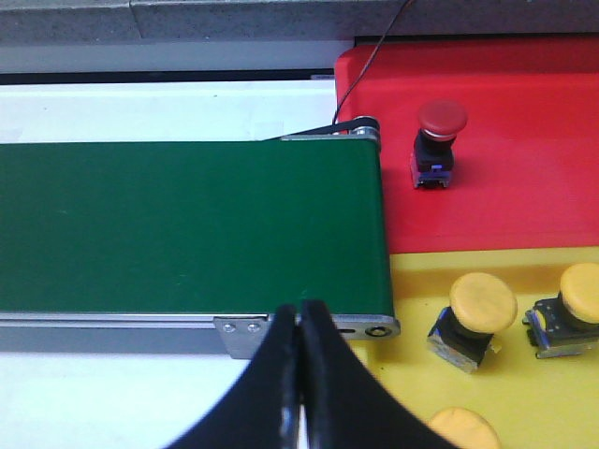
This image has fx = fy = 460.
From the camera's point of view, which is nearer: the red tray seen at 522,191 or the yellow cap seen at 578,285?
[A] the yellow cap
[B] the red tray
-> [A]
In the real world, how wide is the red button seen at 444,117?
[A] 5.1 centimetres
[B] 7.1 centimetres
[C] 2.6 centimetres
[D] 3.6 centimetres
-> [D]
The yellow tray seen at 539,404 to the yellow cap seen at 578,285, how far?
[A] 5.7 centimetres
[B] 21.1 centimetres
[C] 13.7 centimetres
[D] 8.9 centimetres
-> [D]
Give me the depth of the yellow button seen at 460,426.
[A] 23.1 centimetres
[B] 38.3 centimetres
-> [A]
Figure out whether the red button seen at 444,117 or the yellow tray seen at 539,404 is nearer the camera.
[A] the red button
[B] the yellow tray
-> [B]
